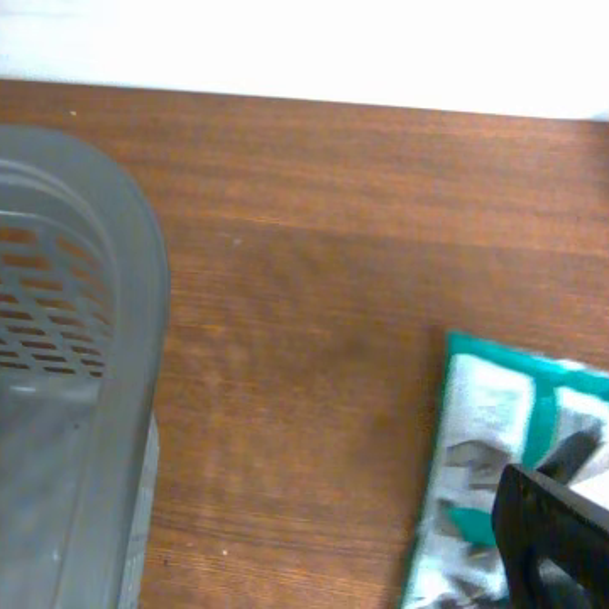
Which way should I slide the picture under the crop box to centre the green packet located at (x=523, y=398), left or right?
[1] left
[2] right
[1] left
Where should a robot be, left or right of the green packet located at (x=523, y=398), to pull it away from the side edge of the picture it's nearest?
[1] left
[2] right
[1] left
